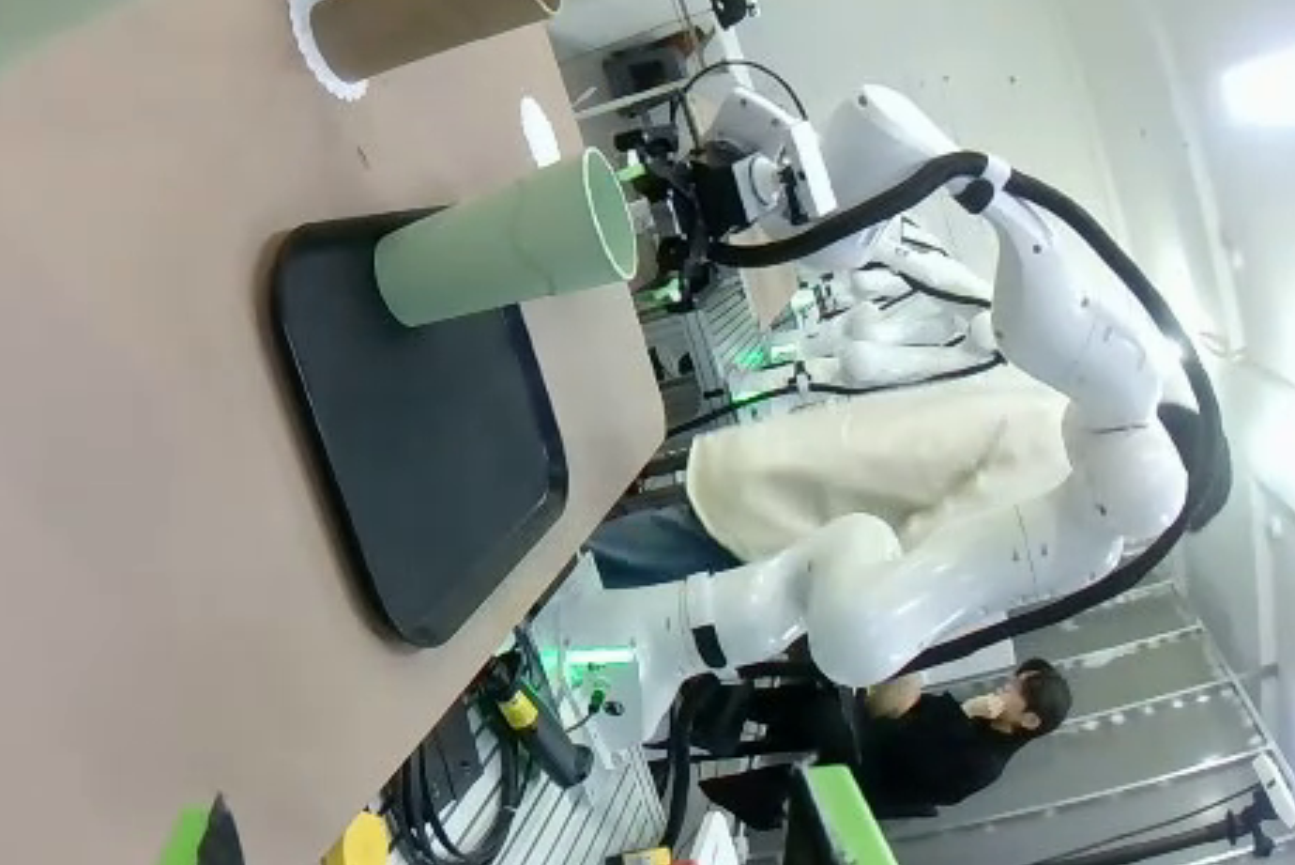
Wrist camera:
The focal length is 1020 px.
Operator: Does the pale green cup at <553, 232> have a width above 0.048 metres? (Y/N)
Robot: Y.
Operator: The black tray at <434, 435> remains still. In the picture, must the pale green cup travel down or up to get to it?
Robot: down
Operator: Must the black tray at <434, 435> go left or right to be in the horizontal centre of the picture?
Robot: right
